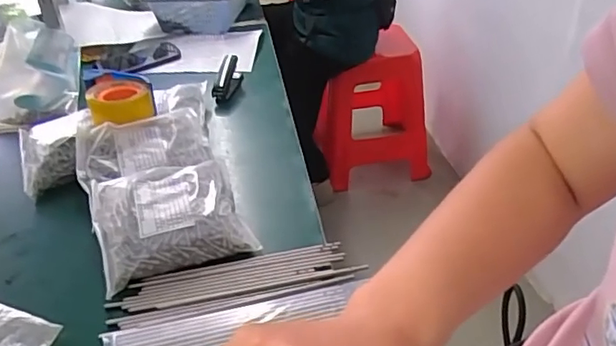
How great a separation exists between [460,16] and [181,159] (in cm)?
84.1

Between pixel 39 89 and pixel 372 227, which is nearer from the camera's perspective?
pixel 39 89

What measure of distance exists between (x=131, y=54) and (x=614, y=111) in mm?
1018

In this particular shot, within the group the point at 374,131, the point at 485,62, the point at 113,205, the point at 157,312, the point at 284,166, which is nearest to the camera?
the point at 157,312

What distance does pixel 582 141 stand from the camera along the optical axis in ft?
1.075

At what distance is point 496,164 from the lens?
336mm

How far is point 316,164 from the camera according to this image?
5.791 feet

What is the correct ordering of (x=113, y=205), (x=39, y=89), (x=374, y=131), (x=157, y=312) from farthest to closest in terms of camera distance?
1. (x=374, y=131)
2. (x=39, y=89)
3. (x=113, y=205)
4. (x=157, y=312)

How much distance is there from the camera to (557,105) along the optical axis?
331 mm

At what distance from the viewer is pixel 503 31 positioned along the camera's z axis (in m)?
1.340

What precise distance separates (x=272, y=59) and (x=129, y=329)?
2.158 feet

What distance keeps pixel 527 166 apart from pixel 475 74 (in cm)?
124.5

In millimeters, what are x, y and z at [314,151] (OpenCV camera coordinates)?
(22, -71, 1755)

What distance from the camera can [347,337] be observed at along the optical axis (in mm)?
228

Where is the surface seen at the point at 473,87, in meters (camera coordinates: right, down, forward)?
(0.475, -0.246, 1.560)

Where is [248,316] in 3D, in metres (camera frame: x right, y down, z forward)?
(-0.067, 0.160, 0.604)

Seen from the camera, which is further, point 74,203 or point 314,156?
point 314,156

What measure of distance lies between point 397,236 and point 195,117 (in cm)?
102.5

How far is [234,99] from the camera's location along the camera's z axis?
982 millimetres

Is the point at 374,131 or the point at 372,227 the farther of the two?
the point at 374,131

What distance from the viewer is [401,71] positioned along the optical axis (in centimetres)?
170.9

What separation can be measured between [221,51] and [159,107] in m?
0.285

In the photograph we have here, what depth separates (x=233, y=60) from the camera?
100.1 centimetres
